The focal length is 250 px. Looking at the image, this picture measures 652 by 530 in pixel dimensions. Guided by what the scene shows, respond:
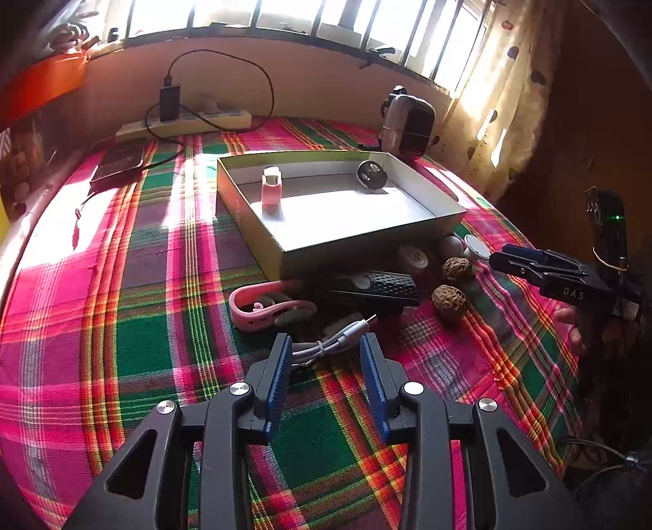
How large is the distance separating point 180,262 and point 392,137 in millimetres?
406

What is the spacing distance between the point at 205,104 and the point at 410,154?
0.411m

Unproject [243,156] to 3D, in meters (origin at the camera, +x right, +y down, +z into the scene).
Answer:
(-0.082, -0.120, 0.219)

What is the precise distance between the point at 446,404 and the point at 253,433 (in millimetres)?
64

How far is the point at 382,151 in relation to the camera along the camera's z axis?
426mm

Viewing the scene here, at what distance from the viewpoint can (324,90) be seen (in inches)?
19.40

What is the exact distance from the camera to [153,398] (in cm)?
9.7

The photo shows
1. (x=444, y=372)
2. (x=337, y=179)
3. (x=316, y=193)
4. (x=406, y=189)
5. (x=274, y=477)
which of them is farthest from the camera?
(x=406, y=189)

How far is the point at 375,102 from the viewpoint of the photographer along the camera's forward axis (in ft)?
1.846

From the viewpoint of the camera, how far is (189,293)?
14.6cm

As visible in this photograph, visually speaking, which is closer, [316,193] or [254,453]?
[254,453]

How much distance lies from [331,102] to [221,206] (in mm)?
504

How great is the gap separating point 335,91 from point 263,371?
0.650m

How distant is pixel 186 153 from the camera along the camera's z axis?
0.280 m

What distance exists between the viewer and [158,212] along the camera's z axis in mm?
190

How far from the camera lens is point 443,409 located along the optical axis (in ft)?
0.212

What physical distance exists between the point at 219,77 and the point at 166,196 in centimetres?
38.0

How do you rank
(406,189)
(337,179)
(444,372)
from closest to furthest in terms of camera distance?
(444,372) < (337,179) < (406,189)

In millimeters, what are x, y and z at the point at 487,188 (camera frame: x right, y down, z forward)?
(624, -340, 780)

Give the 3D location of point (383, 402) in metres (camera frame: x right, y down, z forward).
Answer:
(0.018, 0.040, 0.072)

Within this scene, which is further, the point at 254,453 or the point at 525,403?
the point at 525,403

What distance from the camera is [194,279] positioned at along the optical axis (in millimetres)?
154
